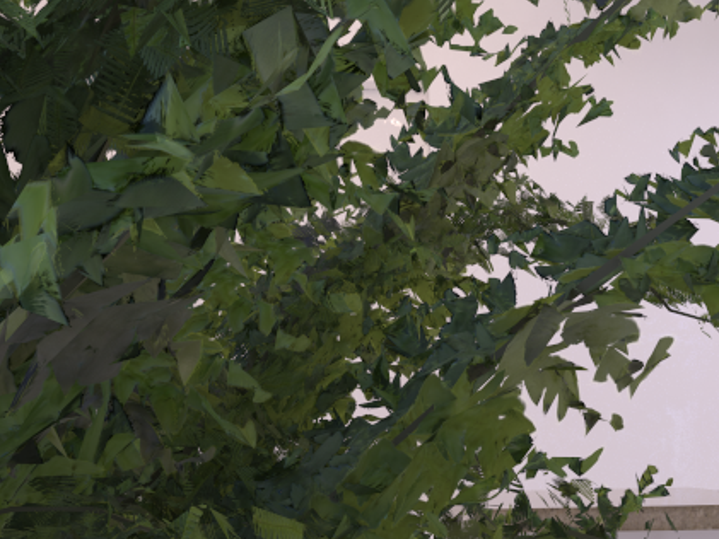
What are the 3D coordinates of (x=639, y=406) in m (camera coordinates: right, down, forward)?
(1.14, 0.56, 6.19)

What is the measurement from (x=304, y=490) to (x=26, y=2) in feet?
0.34

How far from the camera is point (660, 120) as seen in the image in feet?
20.8

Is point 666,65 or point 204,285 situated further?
point 666,65

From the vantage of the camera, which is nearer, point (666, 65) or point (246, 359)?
point (246, 359)

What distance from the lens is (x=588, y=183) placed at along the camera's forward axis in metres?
6.30

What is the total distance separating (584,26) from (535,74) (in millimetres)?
13

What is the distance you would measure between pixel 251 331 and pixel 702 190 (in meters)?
0.09

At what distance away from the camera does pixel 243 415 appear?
0.23 m

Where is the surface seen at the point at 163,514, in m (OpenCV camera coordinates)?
(-0.03, 0.04, 0.23)

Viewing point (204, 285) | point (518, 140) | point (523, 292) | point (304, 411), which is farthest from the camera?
point (523, 292)

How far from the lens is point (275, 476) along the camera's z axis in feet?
0.70

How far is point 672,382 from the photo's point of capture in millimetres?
6206

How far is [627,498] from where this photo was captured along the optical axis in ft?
0.85

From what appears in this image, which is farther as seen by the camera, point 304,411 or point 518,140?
point 518,140

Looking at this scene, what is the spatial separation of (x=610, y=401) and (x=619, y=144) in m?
1.06

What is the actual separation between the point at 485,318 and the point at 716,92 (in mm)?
6338

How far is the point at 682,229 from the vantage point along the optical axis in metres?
0.22

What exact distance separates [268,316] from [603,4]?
13cm

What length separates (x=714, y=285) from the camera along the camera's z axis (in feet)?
0.65

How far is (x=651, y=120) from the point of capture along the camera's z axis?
249 inches

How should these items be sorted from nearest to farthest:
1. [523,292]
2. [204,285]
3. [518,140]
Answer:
[204,285]
[518,140]
[523,292]

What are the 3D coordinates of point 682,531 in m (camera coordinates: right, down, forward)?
(0.61, 0.50, 2.87)
